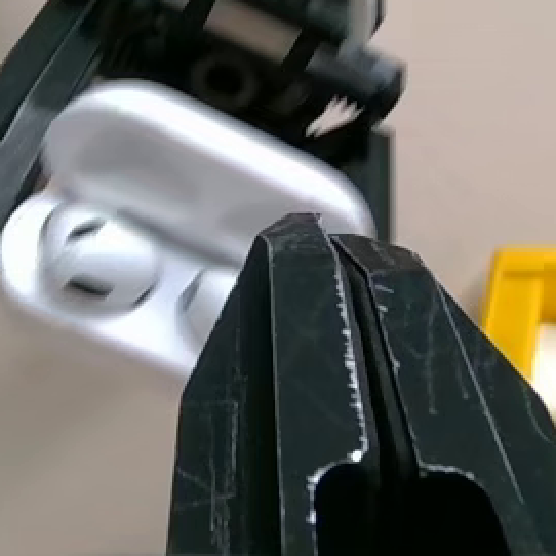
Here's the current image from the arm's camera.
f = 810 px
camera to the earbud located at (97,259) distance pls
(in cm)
11.9 centimetres
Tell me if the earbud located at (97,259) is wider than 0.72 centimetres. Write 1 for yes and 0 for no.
1
